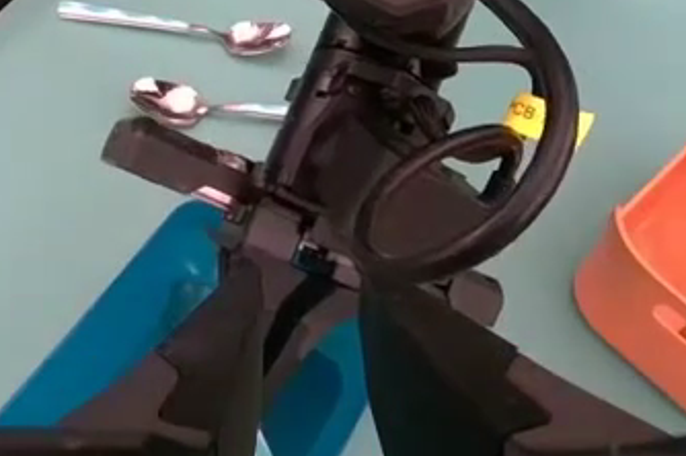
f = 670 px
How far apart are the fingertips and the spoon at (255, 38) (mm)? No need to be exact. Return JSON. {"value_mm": 416}
